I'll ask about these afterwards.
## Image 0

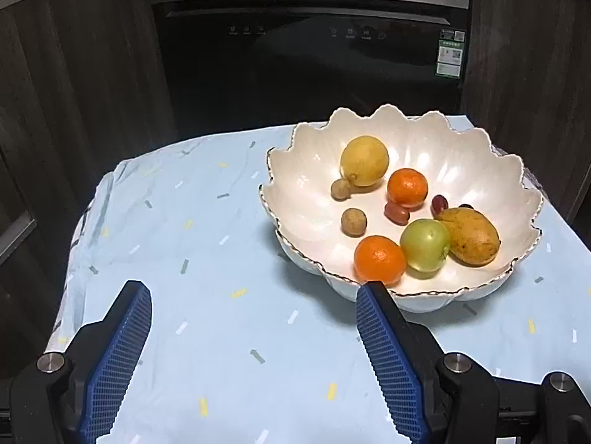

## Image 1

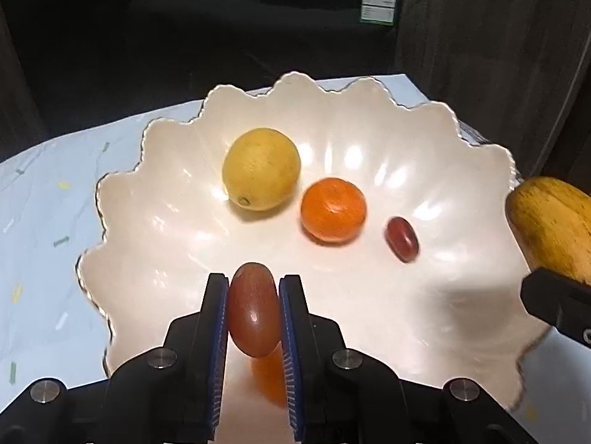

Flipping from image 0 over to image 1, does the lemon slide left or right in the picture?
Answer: left
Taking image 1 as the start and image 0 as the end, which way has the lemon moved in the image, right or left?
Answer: right
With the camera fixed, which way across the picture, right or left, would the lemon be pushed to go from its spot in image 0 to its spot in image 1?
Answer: left
